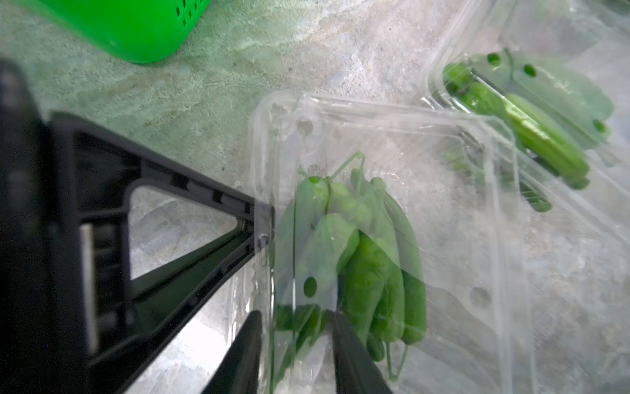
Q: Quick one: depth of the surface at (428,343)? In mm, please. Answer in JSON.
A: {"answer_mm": 162}
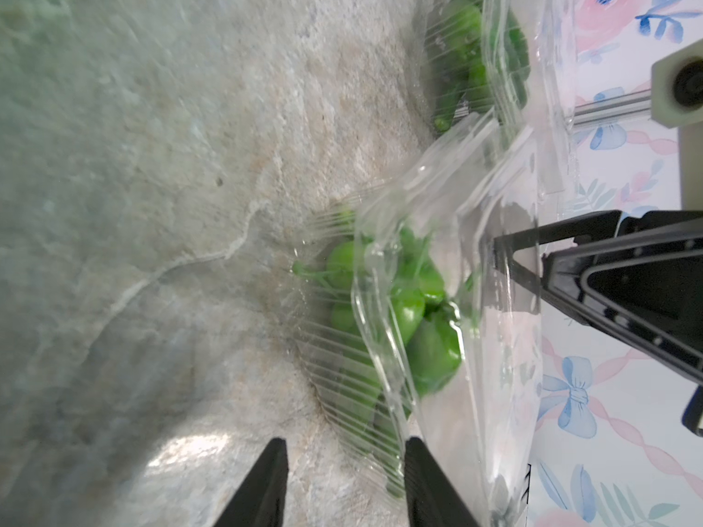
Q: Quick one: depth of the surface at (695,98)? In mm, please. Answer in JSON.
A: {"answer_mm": 142}
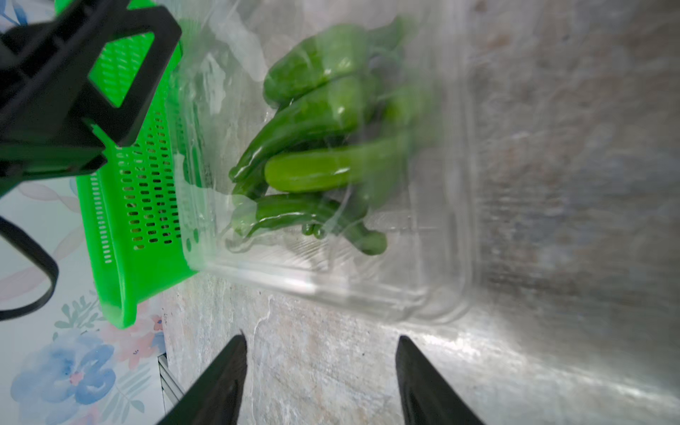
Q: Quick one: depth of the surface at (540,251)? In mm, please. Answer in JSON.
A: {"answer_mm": 98}
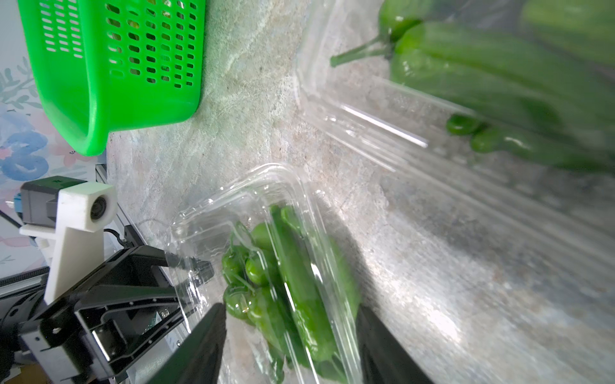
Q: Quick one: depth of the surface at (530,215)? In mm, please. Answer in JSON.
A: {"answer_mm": 98}
